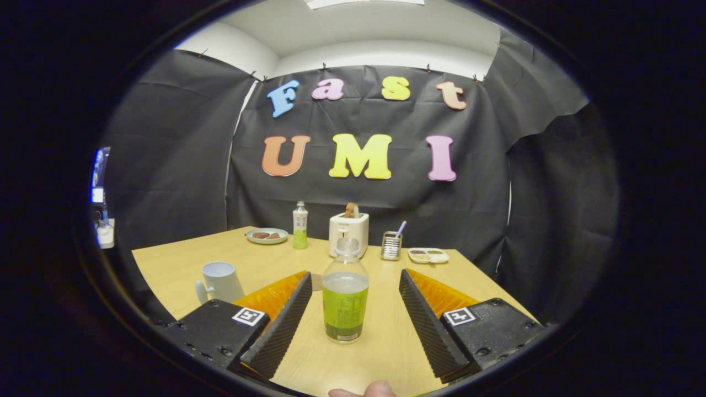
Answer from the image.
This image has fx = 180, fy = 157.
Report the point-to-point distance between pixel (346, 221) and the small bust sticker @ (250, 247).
No small bust sticker in view.

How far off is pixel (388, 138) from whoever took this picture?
34.9 inches.

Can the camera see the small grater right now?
Yes.

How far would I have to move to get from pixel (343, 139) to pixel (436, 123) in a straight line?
21.4 inches.

